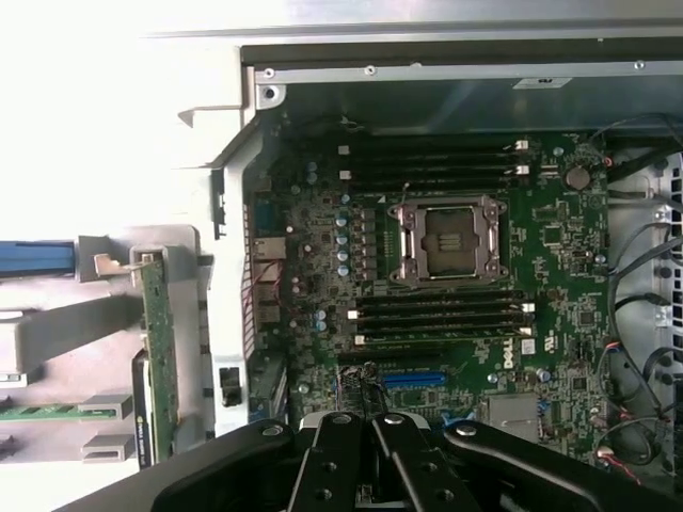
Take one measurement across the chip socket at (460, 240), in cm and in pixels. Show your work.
Real size ≈ 8.3 cm
Opposite edges: (402, 244), (499, 239)
Size in the image = √((499 − 402)² + (244 − 239)²) = 97 px
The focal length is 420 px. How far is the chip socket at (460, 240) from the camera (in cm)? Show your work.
Depth = focal length × real size ÷ size in the image = 420 × 8.3 ÷ 97 = 35.9 cm
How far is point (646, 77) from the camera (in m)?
0.236
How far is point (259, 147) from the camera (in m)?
0.221
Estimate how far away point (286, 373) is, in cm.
36.0
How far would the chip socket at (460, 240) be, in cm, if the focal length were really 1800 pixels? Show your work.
Depth = focal length × real size ÷ size in the image = 1800 × 8.3 ÷ 97 = 154.0 cm
